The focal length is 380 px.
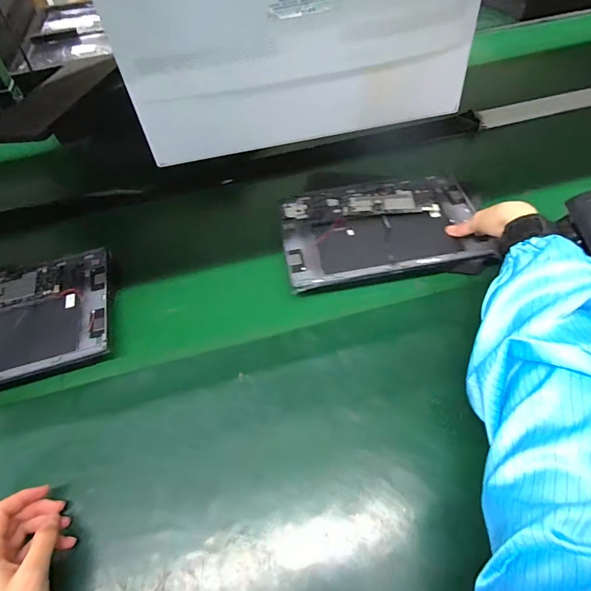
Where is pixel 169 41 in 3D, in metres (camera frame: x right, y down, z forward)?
(-0.136, -0.274, 0.409)

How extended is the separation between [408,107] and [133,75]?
14.01 inches

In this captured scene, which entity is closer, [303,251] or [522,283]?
[522,283]

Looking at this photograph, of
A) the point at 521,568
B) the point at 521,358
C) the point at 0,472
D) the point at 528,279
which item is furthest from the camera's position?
the point at 0,472

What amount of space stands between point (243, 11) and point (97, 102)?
0.386 meters

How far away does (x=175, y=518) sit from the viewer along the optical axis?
356 millimetres

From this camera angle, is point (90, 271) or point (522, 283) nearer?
point (522, 283)

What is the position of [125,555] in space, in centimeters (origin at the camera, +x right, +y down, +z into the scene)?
(-15.1, 23.1, 33.4)

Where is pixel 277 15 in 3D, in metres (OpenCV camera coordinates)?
(-0.019, -0.291, 0.398)

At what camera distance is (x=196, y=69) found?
43.6 cm

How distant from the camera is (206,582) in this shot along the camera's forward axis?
1.072ft

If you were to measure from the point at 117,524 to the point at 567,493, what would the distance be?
0.355 metres

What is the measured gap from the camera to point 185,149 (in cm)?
51.9

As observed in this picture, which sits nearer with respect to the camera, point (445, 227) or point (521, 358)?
point (521, 358)

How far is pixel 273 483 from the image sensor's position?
1.252ft

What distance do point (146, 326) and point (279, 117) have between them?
0.331 meters

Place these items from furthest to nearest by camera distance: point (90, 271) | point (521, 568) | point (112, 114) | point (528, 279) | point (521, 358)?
point (112, 114) > point (90, 271) > point (528, 279) > point (521, 358) > point (521, 568)

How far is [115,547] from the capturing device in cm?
33.7

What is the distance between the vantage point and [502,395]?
280 mm

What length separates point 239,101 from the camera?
0.492 meters

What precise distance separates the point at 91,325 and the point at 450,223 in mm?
458

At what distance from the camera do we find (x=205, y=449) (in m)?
0.388

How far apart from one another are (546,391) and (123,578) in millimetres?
367
